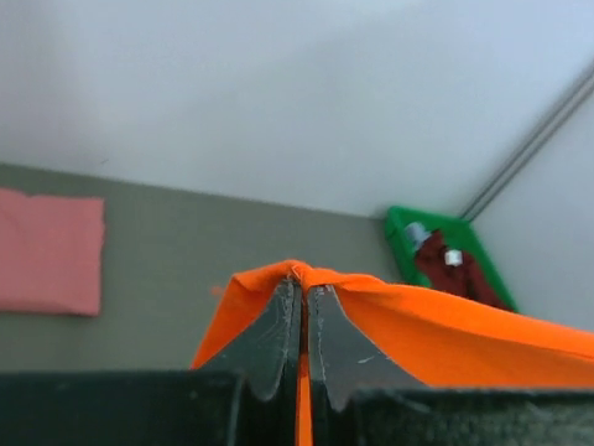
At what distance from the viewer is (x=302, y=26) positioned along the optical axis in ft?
2.490

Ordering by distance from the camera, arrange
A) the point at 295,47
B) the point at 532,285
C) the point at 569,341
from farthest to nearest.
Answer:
1. the point at 532,285
2. the point at 295,47
3. the point at 569,341

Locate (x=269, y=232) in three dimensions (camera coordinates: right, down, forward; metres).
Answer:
(-0.055, 0.018, 0.967)

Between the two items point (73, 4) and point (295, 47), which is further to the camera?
point (295, 47)

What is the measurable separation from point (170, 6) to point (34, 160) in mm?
361

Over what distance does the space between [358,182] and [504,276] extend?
41.3cm

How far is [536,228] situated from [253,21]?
0.751 metres

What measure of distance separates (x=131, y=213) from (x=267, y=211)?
0.278 metres

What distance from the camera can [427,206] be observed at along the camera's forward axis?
1.184m

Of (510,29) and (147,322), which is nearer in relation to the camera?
(147,322)

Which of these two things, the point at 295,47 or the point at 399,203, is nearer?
the point at 295,47

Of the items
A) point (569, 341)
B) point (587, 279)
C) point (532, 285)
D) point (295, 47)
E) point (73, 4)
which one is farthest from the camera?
point (532, 285)

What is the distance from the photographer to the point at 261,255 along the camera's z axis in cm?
91.5

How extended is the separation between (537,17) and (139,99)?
27.96 inches

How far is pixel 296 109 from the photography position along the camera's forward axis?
0.877 metres

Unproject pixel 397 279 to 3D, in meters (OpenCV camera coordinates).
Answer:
(0.216, 0.120, 1.034)

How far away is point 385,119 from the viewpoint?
0.944 metres

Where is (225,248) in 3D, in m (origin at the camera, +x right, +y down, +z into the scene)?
(-0.130, 0.046, 0.889)

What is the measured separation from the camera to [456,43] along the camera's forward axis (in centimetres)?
85.2

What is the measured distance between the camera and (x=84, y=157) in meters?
0.845

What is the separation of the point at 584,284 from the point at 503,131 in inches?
14.13

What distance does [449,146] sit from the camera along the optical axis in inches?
41.17

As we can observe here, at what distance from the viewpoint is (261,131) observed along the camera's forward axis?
0.895 m
